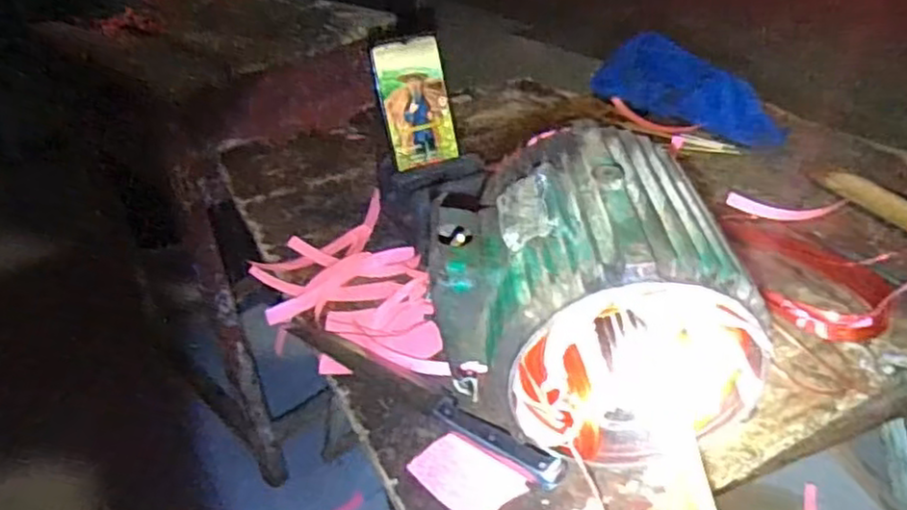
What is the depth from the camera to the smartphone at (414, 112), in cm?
74.6
